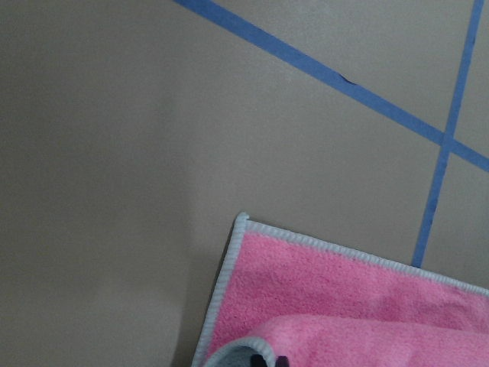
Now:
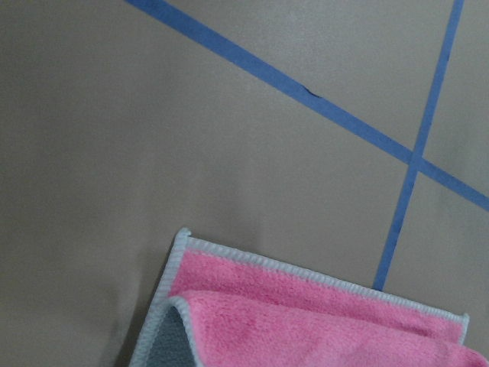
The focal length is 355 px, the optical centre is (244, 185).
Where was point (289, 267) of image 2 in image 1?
[337, 248]
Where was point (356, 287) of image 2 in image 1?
[399, 265]
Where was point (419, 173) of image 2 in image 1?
[451, 153]
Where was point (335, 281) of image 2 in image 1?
[379, 260]
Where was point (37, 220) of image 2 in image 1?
[110, 208]
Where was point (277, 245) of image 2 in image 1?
[323, 226]
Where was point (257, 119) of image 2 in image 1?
[300, 107]
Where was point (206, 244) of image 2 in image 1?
[263, 226]
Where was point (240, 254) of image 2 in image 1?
[293, 235]
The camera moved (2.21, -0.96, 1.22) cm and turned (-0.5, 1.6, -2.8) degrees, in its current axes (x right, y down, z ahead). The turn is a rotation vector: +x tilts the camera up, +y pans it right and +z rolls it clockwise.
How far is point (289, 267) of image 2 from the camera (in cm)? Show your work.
Match in image 1: (337, 248)
Lens distortion: small
Corrected for the turn = (337, 248) rotated by (0.5, -1.6, 2.8) degrees = (323, 249)
Shift in x = 323 - 289 = 34 px
Pixels from centre = 323 - 244 = 79 px
Depth = (focal length * move right - pixels from centre * move ahead) / shift = (355 * 2.21 - 79 * 1.22) / 34 = (784.55 - 96.38) / 34 = 688.17 / 34 = 20.2 cm
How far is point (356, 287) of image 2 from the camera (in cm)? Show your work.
Match in image 1: (399, 265)
Lens distortion: small
Corrected for the turn = (399, 265) rotated by (0.5, -1.6, 2.8) degrees = (383, 268)
Shift in x = 383 - 356 = 27 px
Pixels from centre = 383 - 244 = 139 px
Depth = (focal length * move right - pixels from centre * move ahead) / shift = (355 * 2.21 - 139 * 1.22) / 27 = (784.55 - 169.58) / 27 = 614.97 / 27 = 22.8 cm
